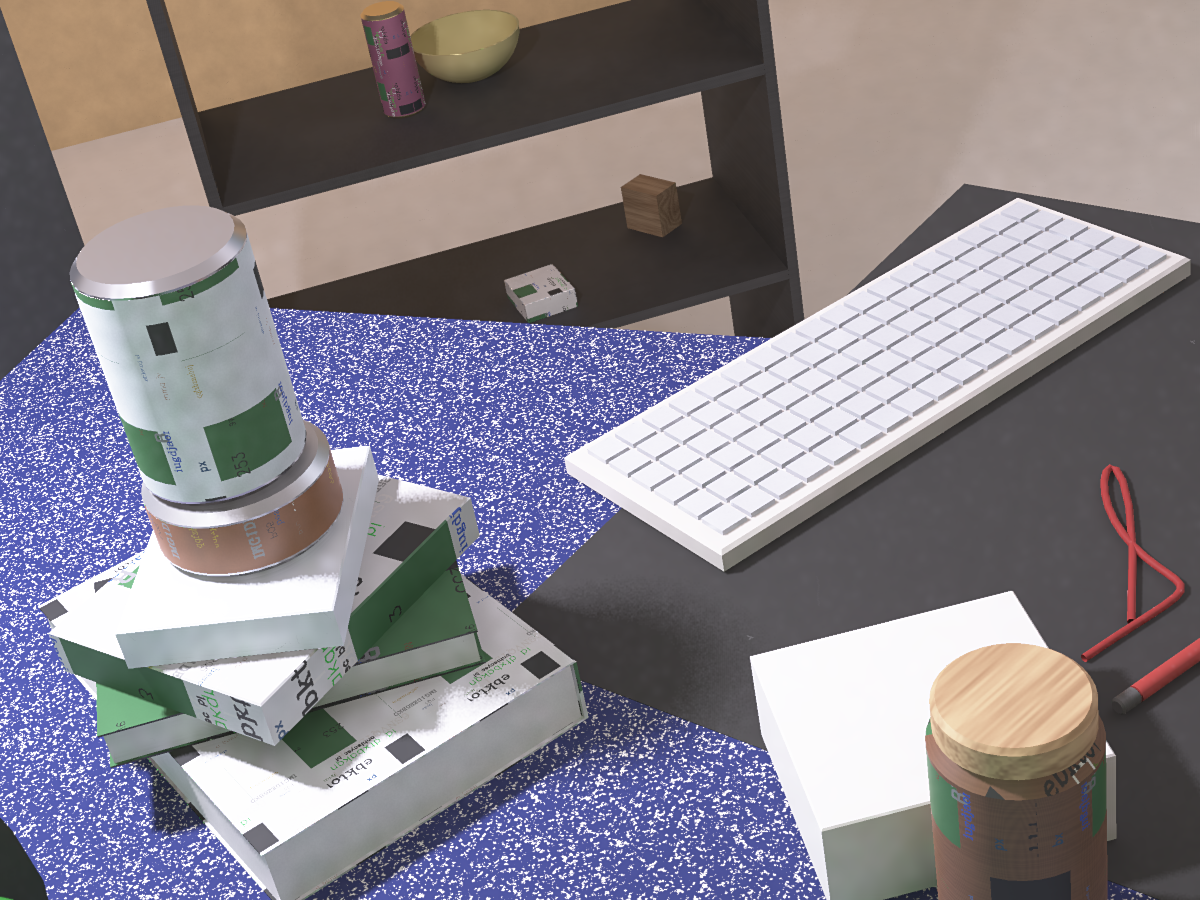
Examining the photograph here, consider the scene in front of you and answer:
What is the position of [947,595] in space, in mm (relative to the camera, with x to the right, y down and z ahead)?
(164, 69, 890)

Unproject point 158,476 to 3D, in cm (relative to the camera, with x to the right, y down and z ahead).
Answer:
(-18.8, 1.1, 80.2)

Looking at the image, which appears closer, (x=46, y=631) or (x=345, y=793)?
(x=345, y=793)

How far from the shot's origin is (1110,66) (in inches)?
136.90

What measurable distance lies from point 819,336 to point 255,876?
449 millimetres

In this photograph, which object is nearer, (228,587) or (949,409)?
(228,587)

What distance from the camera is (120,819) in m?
0.854

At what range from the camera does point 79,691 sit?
3.068 ft

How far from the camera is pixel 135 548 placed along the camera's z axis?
40.58 inches

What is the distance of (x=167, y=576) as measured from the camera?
2.727ft

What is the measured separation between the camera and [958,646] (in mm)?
789

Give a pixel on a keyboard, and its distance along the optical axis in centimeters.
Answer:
(870, 378), 102.2 centimeters

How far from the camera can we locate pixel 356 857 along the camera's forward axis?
807 mm

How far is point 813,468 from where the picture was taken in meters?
0.962

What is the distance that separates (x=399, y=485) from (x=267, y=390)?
0.122 meters

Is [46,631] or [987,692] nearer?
[987,692]

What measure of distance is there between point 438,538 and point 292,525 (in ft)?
0.259

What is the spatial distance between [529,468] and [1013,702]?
435mm
